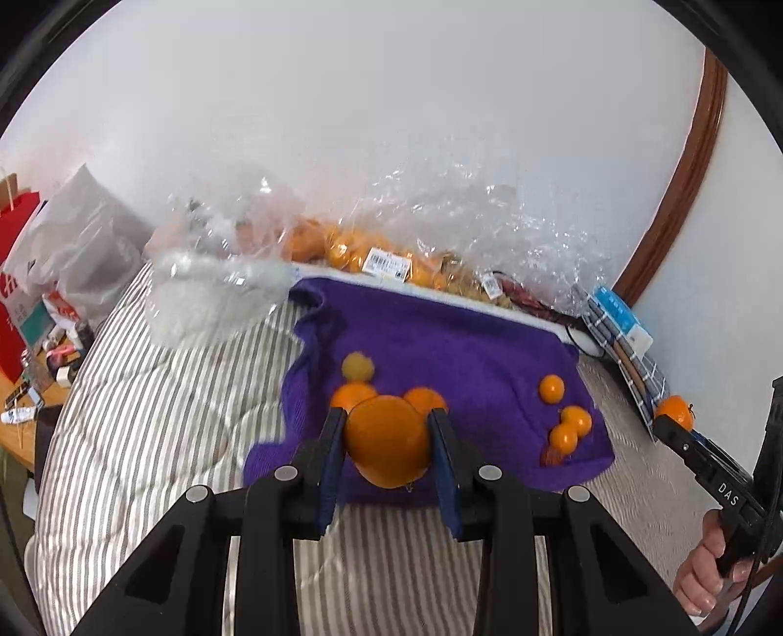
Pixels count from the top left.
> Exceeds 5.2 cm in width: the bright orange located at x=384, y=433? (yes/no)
no
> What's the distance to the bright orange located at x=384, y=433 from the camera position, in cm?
10.1 cm
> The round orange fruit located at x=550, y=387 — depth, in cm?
30.8 cm
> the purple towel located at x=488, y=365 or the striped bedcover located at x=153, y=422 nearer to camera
the striped bedcover
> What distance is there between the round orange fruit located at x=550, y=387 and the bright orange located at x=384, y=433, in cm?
28.2 cm
